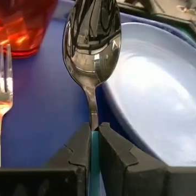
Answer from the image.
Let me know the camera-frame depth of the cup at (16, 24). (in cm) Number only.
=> 16.1
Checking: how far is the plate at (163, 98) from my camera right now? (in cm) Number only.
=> 24.2
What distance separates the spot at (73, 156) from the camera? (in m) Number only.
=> 0.064
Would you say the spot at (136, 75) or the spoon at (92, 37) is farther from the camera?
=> spot at (136, 75)
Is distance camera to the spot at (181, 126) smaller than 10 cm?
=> no
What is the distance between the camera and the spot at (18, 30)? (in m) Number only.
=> 0.167
